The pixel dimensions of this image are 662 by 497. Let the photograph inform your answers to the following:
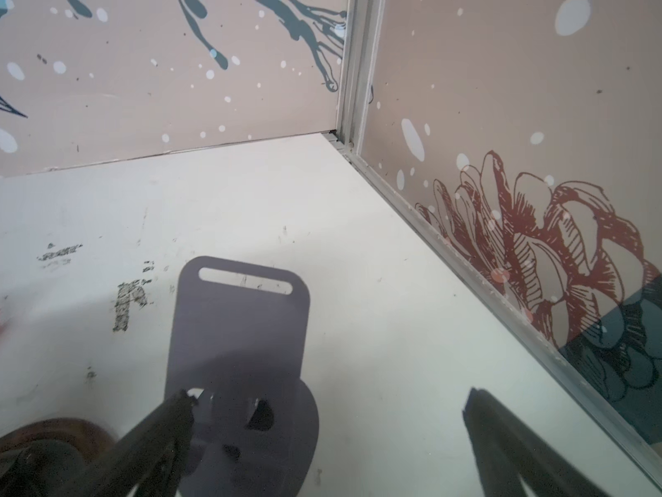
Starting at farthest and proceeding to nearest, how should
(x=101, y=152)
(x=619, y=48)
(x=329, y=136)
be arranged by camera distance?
(x=329, y=136) > (x=101, y=152) > (x=619, y=48)

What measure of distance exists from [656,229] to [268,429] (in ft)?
0.934

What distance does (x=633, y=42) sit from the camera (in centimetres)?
18.2

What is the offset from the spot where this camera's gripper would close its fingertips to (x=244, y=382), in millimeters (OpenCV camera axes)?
(-37, 6, 28)

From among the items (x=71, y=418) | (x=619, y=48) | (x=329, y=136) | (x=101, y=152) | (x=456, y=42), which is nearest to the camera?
(x=71, y=418)

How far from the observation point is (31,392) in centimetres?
18.0

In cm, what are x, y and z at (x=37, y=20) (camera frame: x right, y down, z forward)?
(-30.1, -21.9, 28.6)

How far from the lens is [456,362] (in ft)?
0.723

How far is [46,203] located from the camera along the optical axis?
0.292 m

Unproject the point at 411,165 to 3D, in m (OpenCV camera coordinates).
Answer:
(0.118, -0.114, 0.407)

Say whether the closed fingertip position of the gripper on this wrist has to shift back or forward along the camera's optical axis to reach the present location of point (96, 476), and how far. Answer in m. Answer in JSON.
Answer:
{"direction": "back", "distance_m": 0.034}

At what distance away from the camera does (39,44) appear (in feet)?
0.972

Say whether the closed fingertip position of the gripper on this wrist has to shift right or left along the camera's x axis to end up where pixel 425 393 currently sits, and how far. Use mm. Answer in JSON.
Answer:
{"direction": "right", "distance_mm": 69}

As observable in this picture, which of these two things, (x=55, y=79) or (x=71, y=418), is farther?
(x=55, y=79)

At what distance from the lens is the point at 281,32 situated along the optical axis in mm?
383

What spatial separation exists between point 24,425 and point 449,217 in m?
0.417

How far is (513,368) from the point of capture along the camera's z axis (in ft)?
0.728

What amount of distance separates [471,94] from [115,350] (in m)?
0.388

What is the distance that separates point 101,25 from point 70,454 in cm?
38.6

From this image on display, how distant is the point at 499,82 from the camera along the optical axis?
26.5 cm

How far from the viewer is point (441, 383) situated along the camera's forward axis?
20.9 cm

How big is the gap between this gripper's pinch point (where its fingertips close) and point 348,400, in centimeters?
11.2

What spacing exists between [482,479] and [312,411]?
12.3cm

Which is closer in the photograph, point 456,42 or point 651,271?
point 651,271

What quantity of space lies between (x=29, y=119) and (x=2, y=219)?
0.426ft

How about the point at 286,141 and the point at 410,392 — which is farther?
the point at 286,141

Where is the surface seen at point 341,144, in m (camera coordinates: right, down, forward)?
(0.019, -0.171, 0.489)
